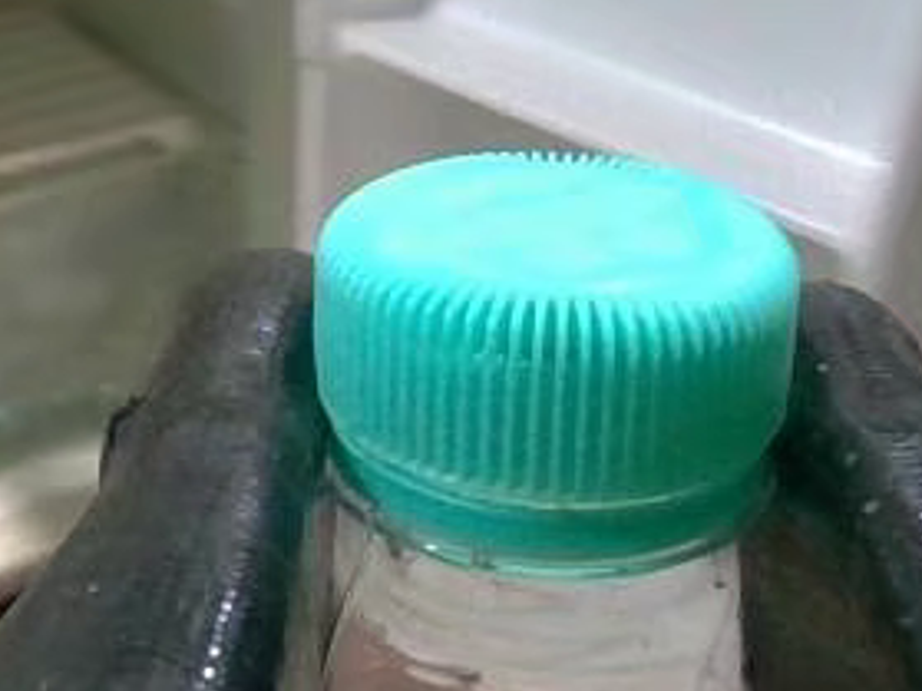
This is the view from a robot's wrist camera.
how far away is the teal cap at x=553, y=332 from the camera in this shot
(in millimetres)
71

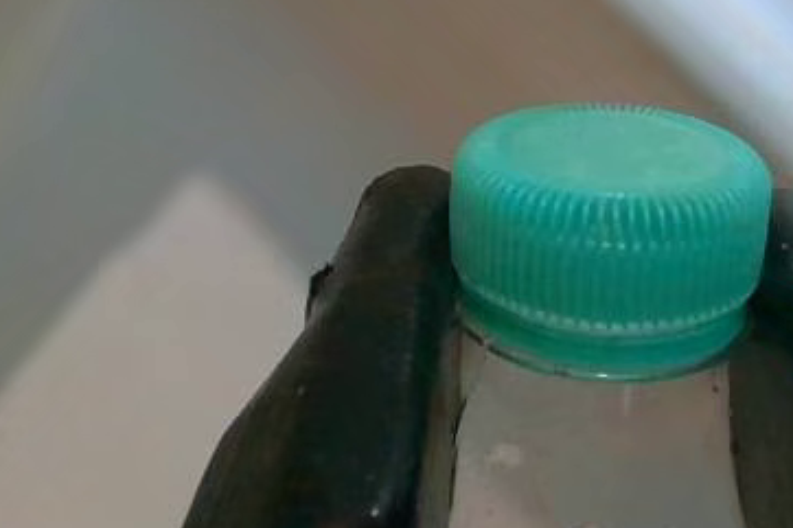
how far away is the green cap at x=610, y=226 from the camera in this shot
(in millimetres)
71

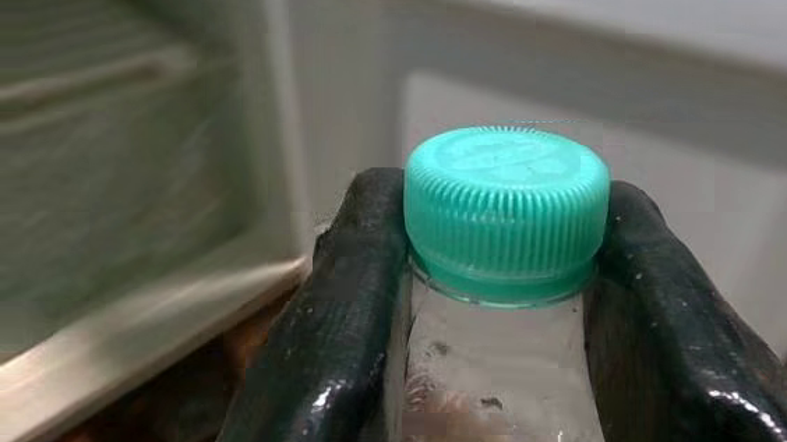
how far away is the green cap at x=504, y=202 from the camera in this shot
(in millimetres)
71

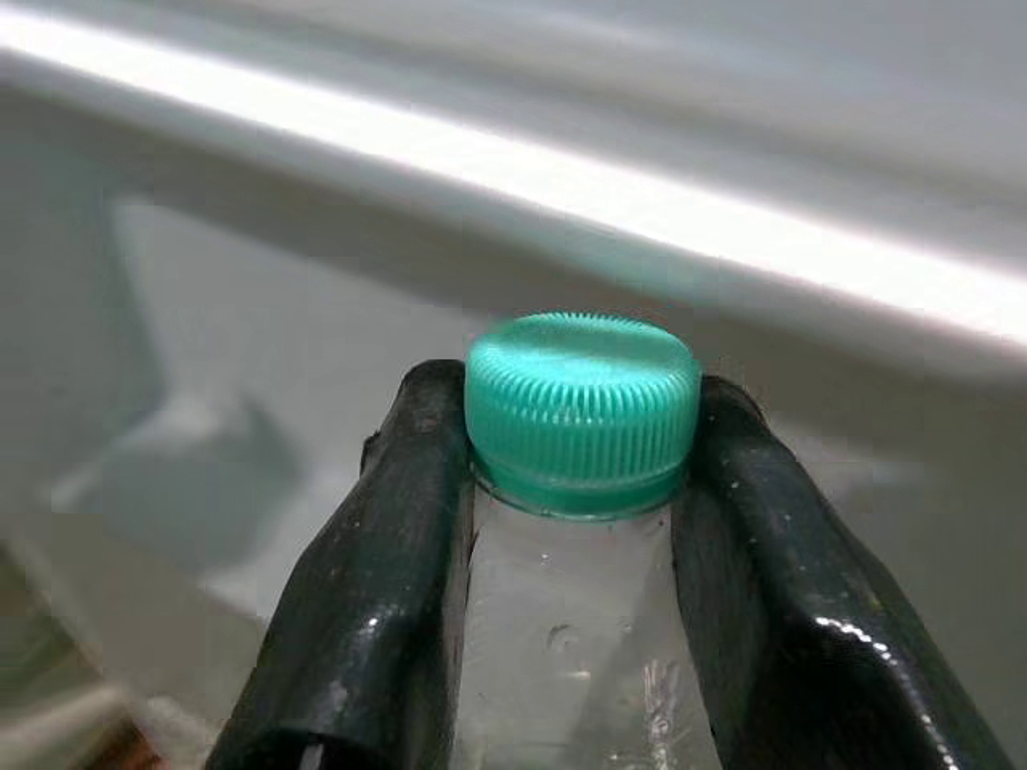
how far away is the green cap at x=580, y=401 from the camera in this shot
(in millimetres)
71

